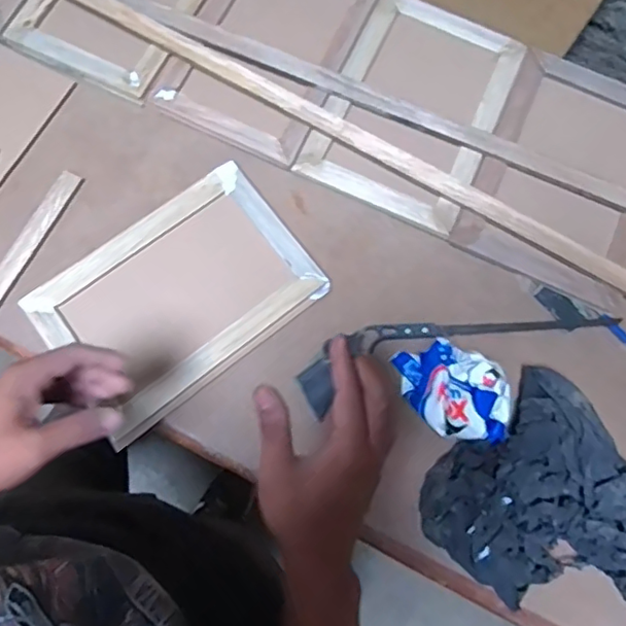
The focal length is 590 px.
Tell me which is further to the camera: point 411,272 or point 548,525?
point 411,272

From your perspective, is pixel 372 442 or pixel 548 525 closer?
pixel 372 442

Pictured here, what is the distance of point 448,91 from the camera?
0.738m

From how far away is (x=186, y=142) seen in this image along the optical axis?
0.715m

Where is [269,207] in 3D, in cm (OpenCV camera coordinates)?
(-5.5, -13.1, 71.3)

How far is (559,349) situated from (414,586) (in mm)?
867

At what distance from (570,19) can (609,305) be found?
51.3 centimetres

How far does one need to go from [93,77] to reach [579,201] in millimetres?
630

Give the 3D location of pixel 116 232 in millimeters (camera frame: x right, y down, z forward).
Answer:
(-237, -98, 691)

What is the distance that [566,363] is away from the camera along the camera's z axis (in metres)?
0.689

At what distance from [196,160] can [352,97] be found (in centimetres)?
21.4

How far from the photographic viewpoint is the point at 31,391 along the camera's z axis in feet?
1.382

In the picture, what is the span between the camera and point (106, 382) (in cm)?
49.5

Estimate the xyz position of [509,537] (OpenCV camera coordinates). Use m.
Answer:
(0.196, 0.224, 0.619)

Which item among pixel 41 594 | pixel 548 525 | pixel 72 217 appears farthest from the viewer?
pixel 72 217

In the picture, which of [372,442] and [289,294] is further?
[289,294]

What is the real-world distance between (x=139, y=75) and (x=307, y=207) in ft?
0.901

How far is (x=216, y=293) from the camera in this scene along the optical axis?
2.224 ft

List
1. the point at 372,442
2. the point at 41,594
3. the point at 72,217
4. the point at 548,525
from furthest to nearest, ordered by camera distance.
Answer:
the point at 72,217
the point at 548,525
the point at 372,442
the point at 41,594

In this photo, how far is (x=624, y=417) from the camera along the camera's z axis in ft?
2.255

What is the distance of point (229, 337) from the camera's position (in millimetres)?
665

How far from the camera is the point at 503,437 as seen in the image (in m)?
0.638

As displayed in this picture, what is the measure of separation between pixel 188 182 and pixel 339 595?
0.489 metres
